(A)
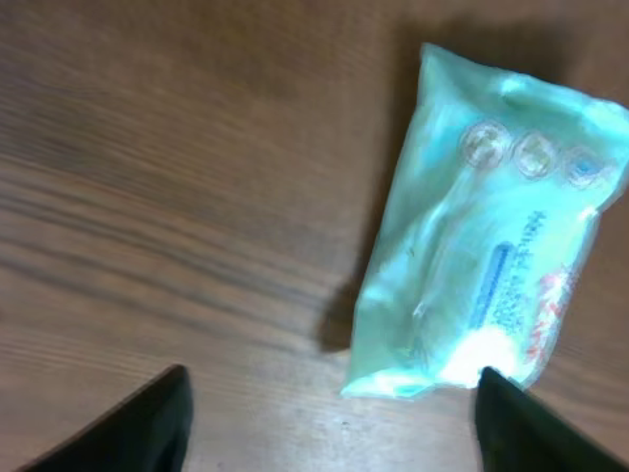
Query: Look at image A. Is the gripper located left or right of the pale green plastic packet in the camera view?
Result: left
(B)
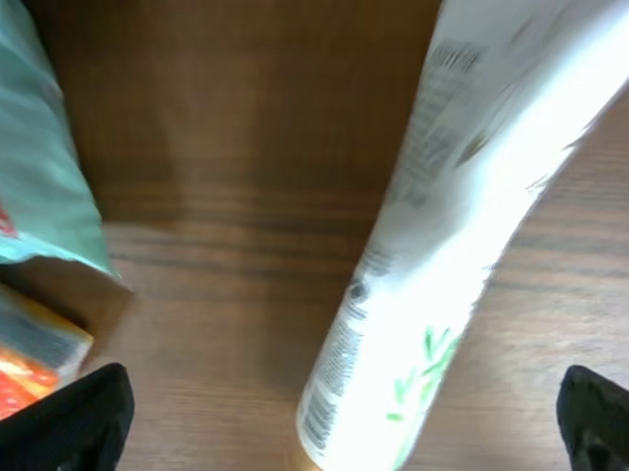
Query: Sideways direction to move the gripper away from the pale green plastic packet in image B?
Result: right
